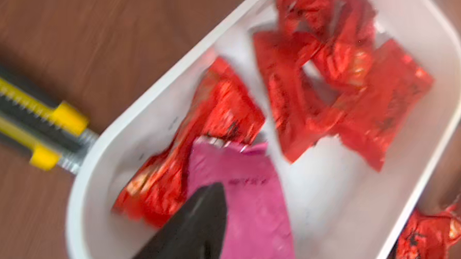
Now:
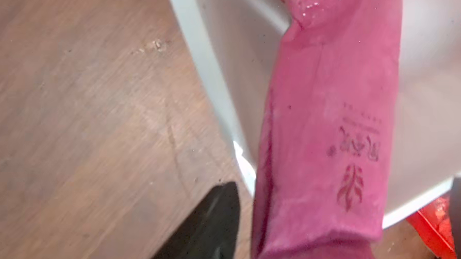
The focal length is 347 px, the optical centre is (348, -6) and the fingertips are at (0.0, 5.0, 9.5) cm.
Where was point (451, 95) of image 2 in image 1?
[358, 217]
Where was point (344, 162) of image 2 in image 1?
out of view
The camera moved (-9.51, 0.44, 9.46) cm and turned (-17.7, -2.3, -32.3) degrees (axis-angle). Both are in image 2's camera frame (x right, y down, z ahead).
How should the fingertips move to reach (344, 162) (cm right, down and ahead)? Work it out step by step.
Same point in image 1: out of view, so can't triangulate
Depth by eye ~ 9.1 cm
Right of the camera ~ -0.1 cm
Down from the camera ~ 4.1 cm
Offset = (right, down, depth) - fingertips = (-0.1, 4.1, 9.1) - (0.0, 5.0, 9.5) = (-0.1, -0.9, -0.4) cm
Between the fingers? maybe
